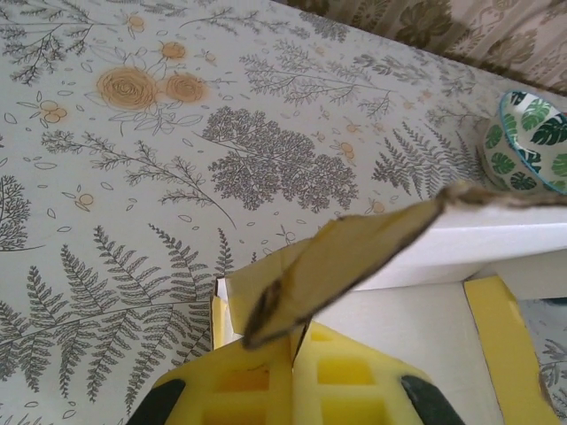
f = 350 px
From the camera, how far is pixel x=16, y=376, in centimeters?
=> It's 16.2 centimeters away.
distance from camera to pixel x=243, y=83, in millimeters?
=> About 292 millimeters from the camera.
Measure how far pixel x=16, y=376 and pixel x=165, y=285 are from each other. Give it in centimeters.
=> Around 7.8 centimeters, point to point.
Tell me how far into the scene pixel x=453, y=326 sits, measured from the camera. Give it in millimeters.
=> I'd say 243 millimeters.
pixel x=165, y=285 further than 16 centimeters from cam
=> Yes
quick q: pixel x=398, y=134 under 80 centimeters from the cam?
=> Yes
